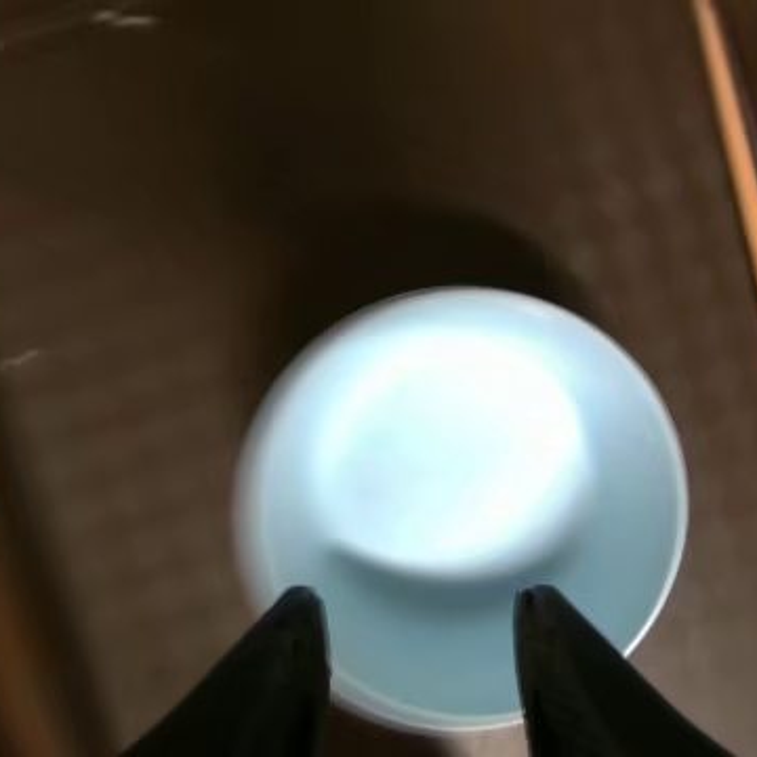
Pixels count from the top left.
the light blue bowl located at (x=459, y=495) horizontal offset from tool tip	16 mm right
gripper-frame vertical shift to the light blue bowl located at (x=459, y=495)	63 mm down
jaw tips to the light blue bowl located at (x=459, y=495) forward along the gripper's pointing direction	118 mm
